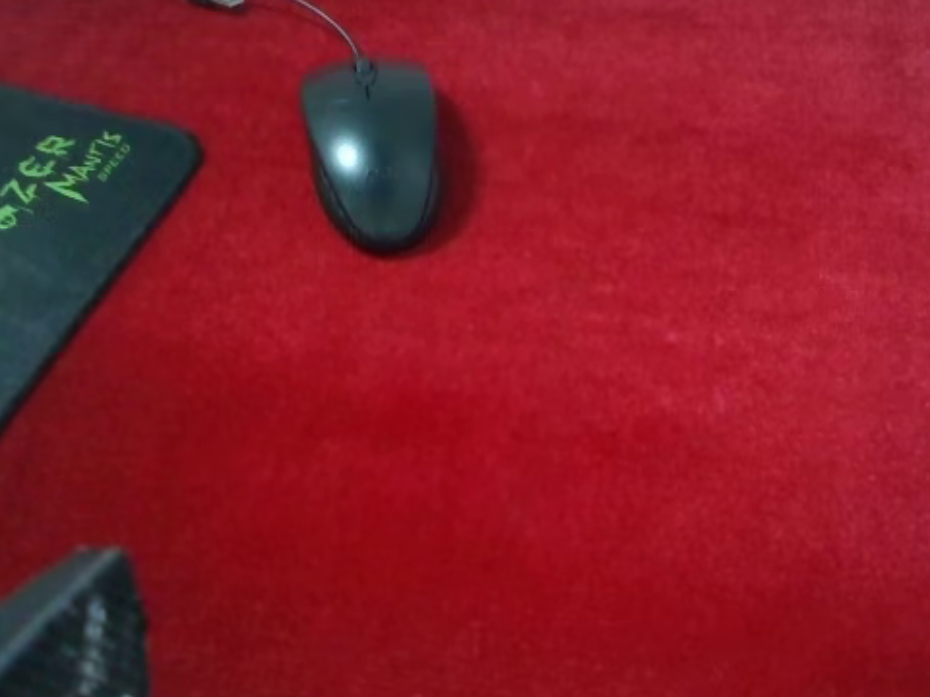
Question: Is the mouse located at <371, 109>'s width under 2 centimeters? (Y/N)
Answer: N.

